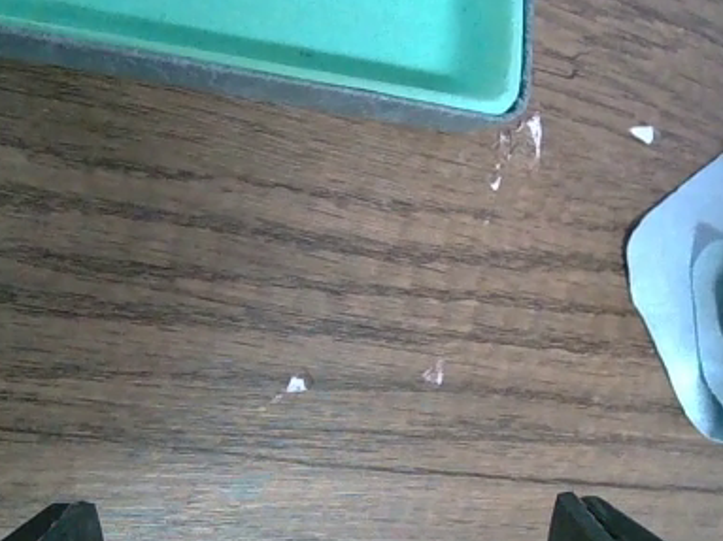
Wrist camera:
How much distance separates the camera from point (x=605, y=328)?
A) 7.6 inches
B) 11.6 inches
A)

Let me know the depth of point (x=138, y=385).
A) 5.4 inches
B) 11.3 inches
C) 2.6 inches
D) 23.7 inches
A)

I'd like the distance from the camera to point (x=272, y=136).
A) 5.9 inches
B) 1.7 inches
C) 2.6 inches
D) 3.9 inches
A)

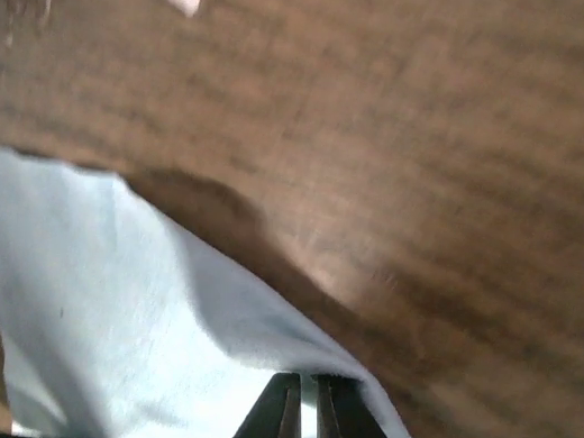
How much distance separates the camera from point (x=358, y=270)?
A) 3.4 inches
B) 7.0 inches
A)

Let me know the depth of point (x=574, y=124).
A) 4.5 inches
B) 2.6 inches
B)

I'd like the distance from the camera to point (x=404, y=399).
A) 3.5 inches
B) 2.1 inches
A)

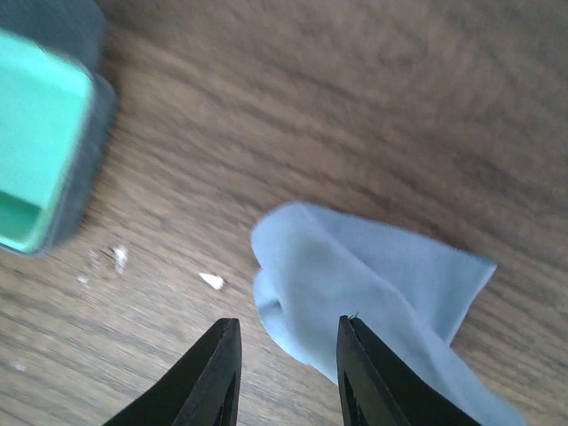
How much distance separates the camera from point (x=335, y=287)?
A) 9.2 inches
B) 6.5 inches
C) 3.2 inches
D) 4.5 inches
D)

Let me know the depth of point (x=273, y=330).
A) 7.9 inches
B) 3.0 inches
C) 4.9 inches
C)

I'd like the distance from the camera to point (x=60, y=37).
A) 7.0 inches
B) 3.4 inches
B)

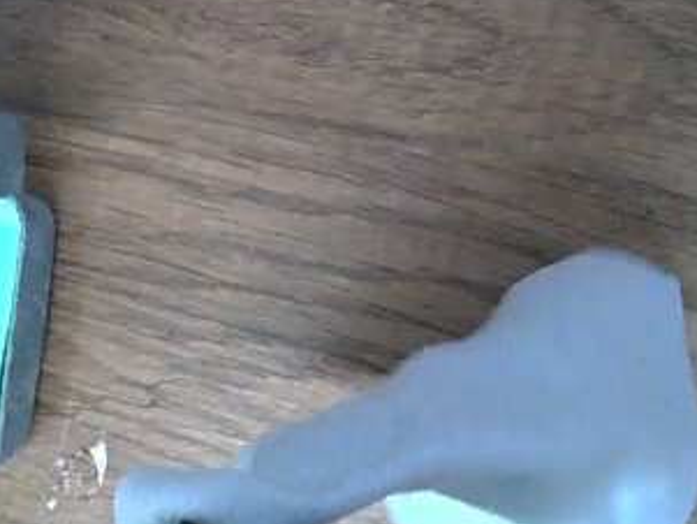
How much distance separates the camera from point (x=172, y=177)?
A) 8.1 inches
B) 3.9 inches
A)

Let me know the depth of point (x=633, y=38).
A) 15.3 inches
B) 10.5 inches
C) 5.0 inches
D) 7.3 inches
D)

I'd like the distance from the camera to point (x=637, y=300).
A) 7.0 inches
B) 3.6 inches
A)

